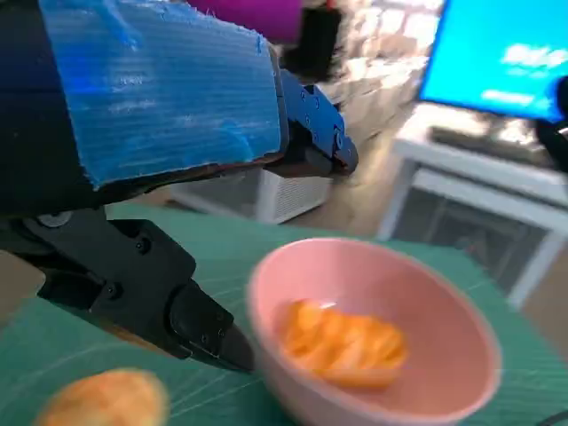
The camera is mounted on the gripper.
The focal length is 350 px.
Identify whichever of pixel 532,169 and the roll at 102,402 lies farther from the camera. Pixel 532,169.
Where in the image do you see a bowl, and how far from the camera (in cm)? 444,390, 27.4 cm
